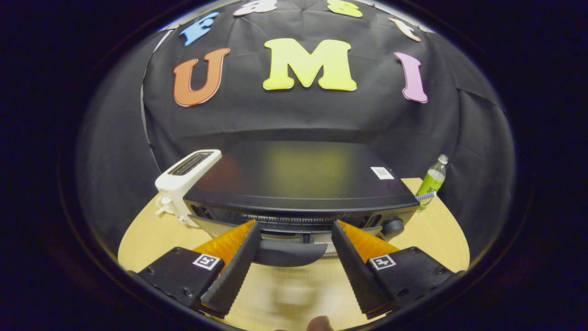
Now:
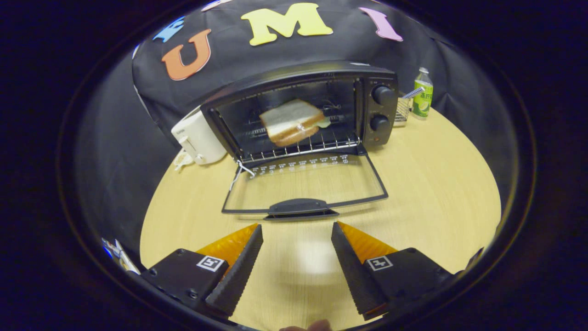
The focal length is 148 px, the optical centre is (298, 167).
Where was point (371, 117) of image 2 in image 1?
hidden
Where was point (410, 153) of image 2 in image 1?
hidden
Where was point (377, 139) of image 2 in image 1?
hidden
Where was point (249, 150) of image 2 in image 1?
hidden
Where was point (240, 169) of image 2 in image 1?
hidden
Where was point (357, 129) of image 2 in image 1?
hidden
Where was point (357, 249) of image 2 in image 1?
on the gripper
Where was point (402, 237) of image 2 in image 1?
out of view
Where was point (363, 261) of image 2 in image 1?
on the gripper
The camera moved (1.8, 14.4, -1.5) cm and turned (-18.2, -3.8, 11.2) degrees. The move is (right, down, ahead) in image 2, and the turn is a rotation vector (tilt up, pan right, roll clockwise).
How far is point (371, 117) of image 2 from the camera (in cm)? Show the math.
Same point in image 1: hidden, so can't triangulate
Depth by eye ≈ 22.0 cm
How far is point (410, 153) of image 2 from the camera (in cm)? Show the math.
Same point in image 1: hidden, so can't triangulate
Depth by eye ≈ 26.9 cm
